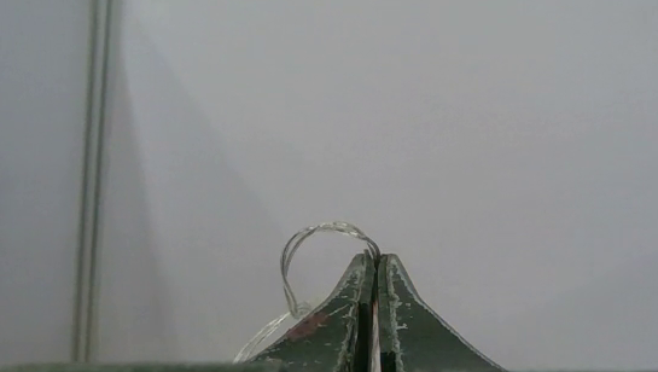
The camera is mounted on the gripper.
the spot at pixel x=208, y=251 camera depth:
89.5 cm.
distance from the spot at pixel x=578, y=304 to the spot at pixel x=82, y=333:
92.5 cm.
nearer item, the spot at pixel x=644, y=145 vs the spot at pixel x=250, y=162:
The spot at pixel x=644, y=145.
camera depth of the spot at pixel x=82, y=333:
107.1 cm.
